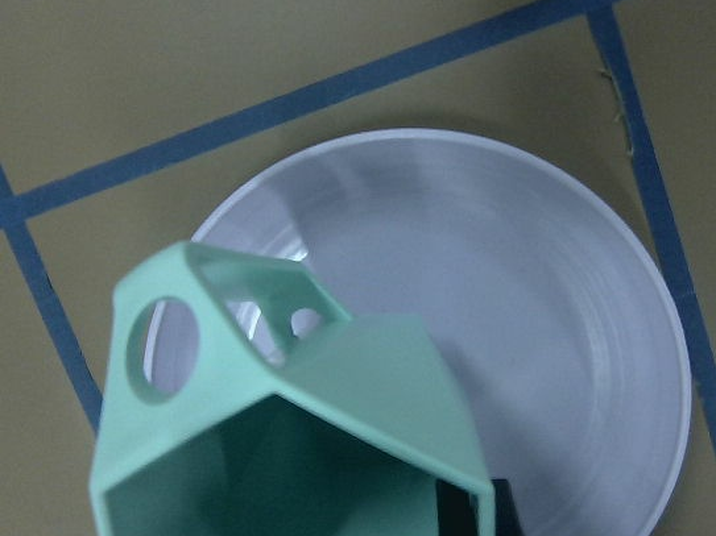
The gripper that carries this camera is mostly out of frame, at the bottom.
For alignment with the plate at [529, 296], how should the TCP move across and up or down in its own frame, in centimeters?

2.7 centimeters to the right, 4.9 centimeters up.

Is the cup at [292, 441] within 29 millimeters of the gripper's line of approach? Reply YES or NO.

NO.

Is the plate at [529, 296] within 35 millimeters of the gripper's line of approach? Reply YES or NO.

NO.

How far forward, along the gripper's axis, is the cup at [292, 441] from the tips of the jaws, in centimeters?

Approximately 5.0 centimeters.

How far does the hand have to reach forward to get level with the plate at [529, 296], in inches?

Approximately 3.2 inches.

